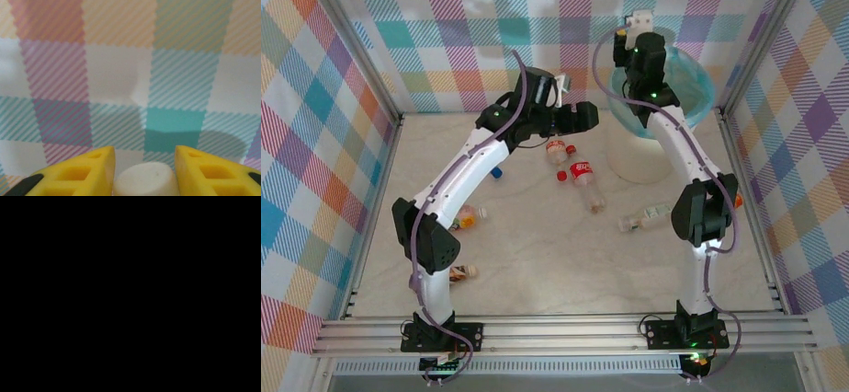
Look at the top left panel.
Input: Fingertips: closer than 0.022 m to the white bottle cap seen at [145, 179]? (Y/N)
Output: Y.
